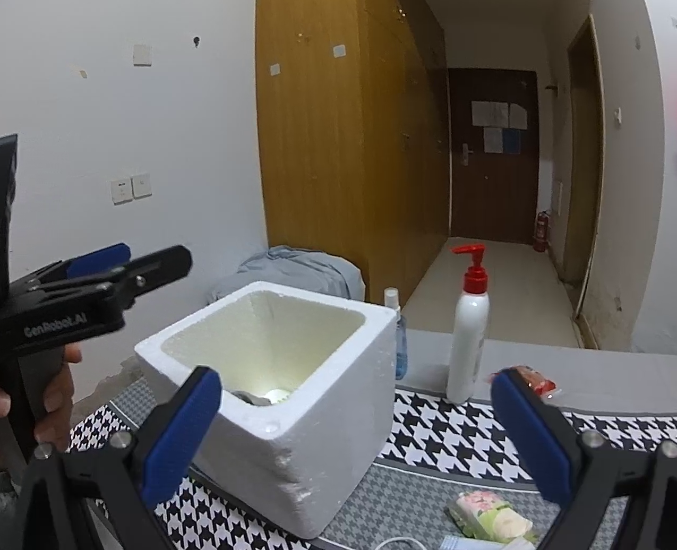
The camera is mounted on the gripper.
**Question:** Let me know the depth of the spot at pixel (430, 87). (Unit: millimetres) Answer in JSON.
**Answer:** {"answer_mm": 2422}

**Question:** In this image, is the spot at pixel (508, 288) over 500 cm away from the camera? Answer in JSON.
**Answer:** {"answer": false}

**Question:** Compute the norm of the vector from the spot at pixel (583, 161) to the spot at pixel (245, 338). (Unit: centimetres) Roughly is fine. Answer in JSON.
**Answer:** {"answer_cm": 275}

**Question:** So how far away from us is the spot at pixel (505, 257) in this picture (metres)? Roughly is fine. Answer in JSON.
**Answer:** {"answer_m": 3.02}

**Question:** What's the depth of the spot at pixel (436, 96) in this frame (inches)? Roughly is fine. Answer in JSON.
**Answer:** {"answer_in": 104}

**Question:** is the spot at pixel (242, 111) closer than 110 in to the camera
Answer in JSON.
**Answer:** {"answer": true}

